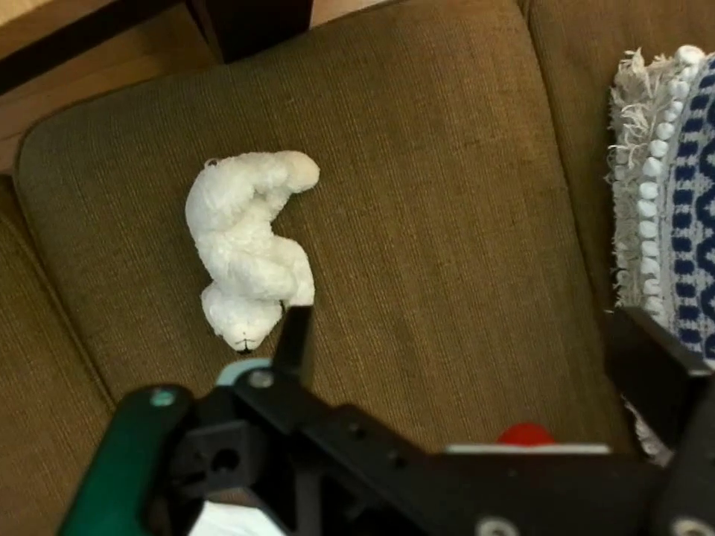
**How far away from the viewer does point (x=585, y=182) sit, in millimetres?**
Approx. 602 mm.

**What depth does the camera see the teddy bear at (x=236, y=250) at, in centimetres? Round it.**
Approx. 48 cm.

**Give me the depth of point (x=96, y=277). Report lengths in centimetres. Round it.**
Approx. 53 cm.

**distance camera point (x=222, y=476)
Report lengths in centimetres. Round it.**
Approx. 11 cm.

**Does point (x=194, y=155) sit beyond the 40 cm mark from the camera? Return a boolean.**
True

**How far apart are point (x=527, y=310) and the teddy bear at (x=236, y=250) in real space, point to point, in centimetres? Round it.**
Approx. 32 cm.

